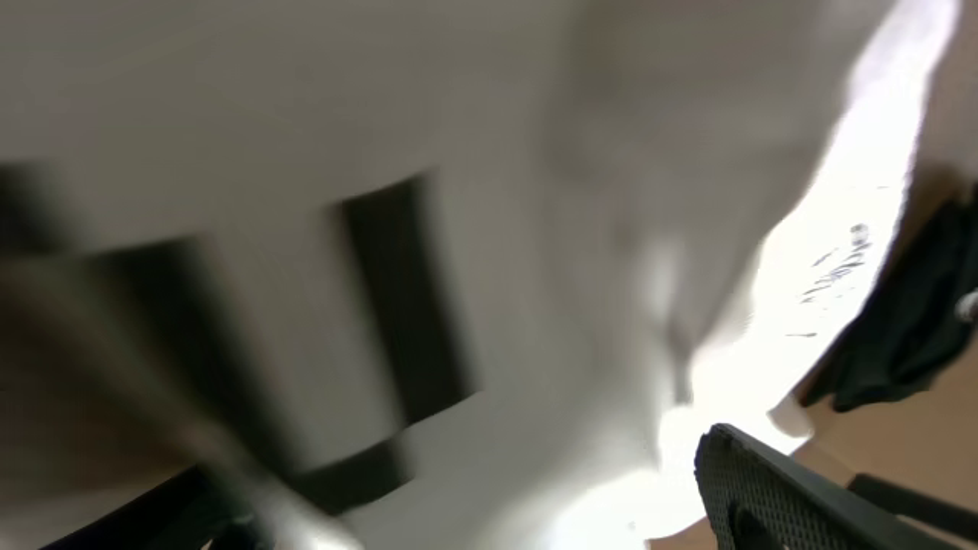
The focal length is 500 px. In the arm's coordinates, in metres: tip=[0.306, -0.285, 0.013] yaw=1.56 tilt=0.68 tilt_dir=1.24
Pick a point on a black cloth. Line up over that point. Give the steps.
Black cloth: at (905, 336)
Where the gripper would land: (418, 368)
Gap right in the picture: about 0.386 m
Gap up in the picture: about -0.179 m (measured in the arm's xy plane; from this camera angle, the point appears above the landing spot)
Picture right, in the arm's axes = (cos(yaw), sin(yaw)) = (cos(1.56), sin(1.56)) = (0.011, 1.000)
Picture up, in the arm's axes = (-sin(yaw), cos(yaw)) = (-1.000, 0.011)
Move = gap right * picture right + gap up * picture up = 0.386 * (0.011, 1.000) + (-0.179) * (-1.000, 0.011) = (0.183, 0.384) m
Target = tip + move = (0.306, -0.285) + (0.183, 0.384) = (0.489, 0.099) m
Length of the move = sqrt(0.183^2 + 0.384^2) = 0.425 m
Lined up before moving (within 0.02 m)? 0.425 >= 0.02, so no
